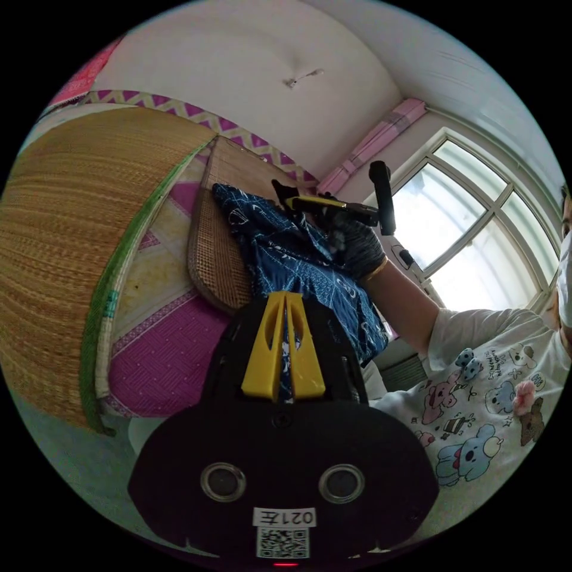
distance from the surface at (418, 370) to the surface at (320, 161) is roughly 249.8 centimetres
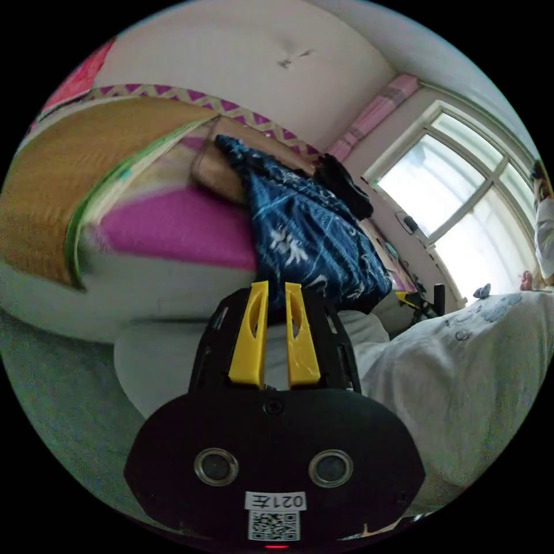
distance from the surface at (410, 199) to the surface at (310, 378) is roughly 196.8 centimetres
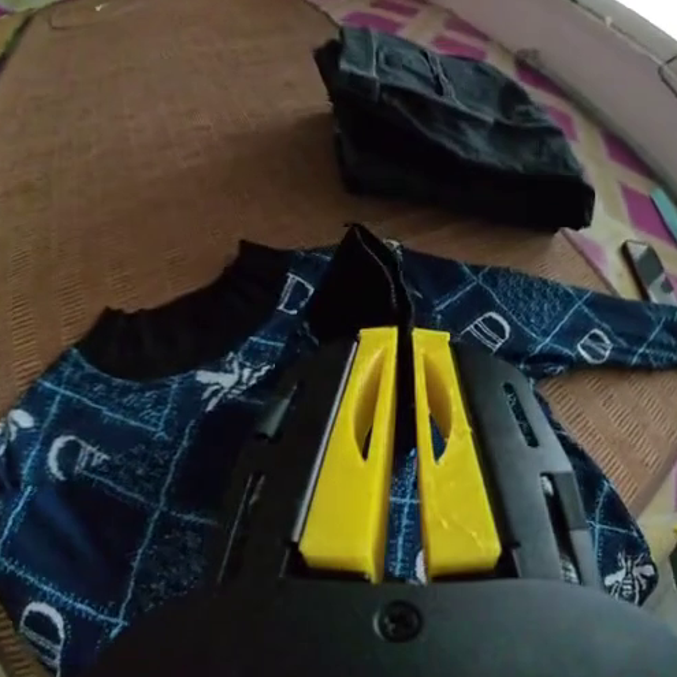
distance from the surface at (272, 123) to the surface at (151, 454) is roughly 51.2 centimetres
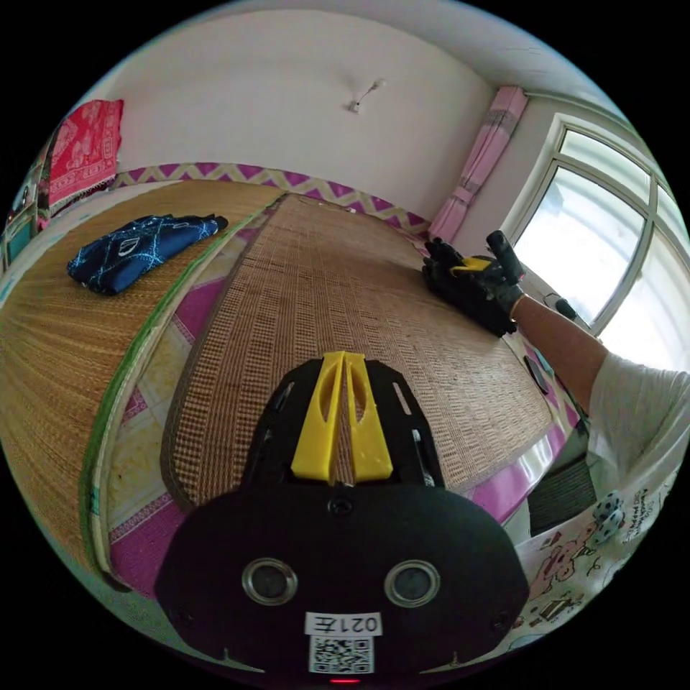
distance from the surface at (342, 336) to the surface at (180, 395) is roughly 23.8 centimetres
